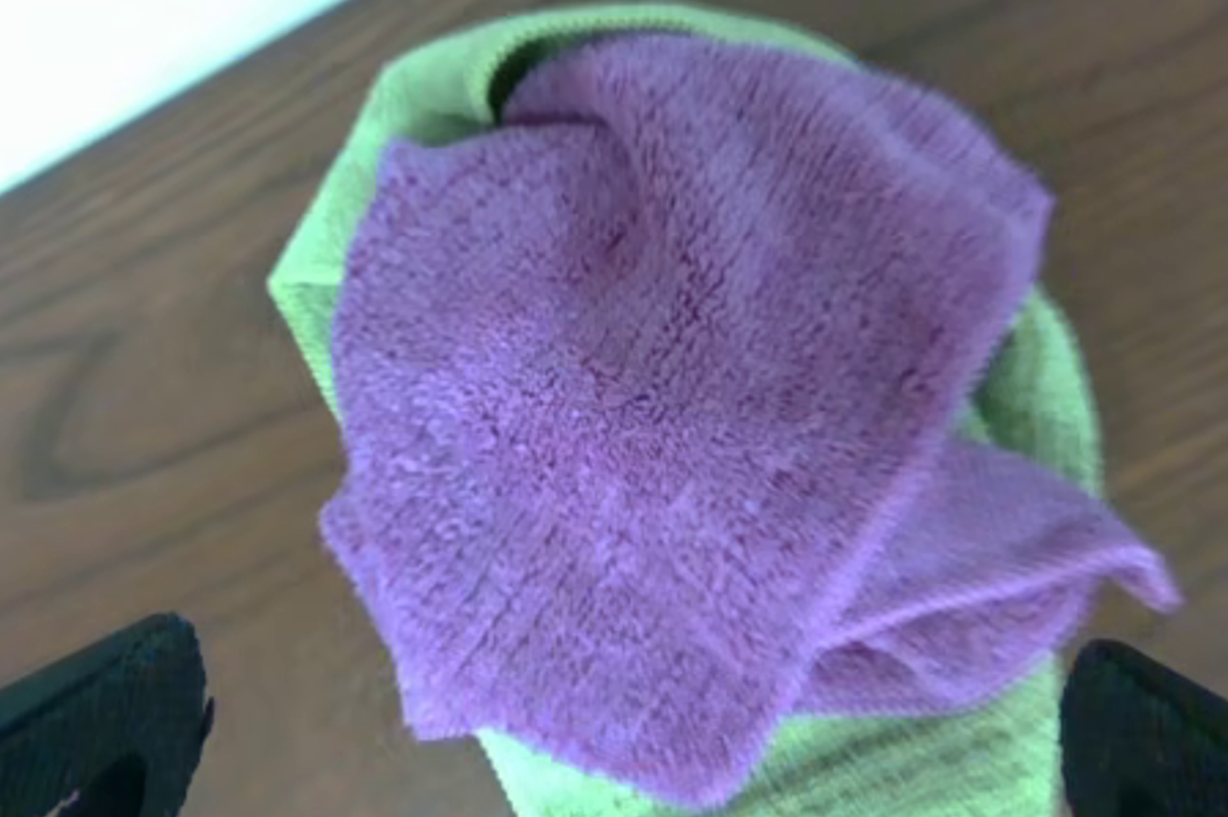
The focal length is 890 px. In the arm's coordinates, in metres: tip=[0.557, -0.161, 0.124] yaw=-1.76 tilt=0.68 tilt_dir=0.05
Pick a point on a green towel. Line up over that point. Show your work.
Green towel: at (922, 790)
Going straight down, the gripper lands at: (713, 646)
Error right in the image ≈ 0.042 m
Error up in the image ≈ -0.031 m
Image right, in the arm's axes = (cos(yaw), sin(yaw)) = (cos(-1.76), sin(-1.76)) = (-0.188, -0.982)
Image up, in the arm's axes = (-sin(yaw), cos(yaw)) = (0.982, -0.188)
Move = error right · image right + error up · image up = 0.042 · (-0.188, -0.982) + (-0.031) · (0.982, -0.188) = (-0.038, -0.035) m
New position = tip + move = (0.557, -0.161) + (-0.038, -0.035) = (0.519, -0.196) m
Distance to move = √((-0.038)² + (-0.035)²) = 0.052 m
Lined up already (within 0.02 m)? 0.052 ≥ 0.02, so no
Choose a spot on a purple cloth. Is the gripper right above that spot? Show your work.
Purple cloth: at (678, 538)
Going straight down, the gripper lands at: (713, 646)
Error right in the image ≈ -0.006 m
Error up in the image ≈ 0.021 m
Image right, in the arm's axes = (cos(yaw), sin(yaw)) = (cos(-1.76), sin(-1.76)) = (-0.188, -0.982)
Image up, in the arm's axes = (-sin(yaw), cos(yaw)) = (0.982, -0.188)
Move = error right · image right + error up · image up = -0.006 · (-0.188, -0.982) + 0.021 · (0.982, -0.188) = (0.022, 0.002) m
New position = tip + move = (0.557, -0.161) + (0.022, 0.002) = (0.579, -0.159) m
Distance to move = √(0.022² + 0.002²) = 0.022 m
Lined up (within 0.02 m)? 0.022 ≥ 0.02, so no
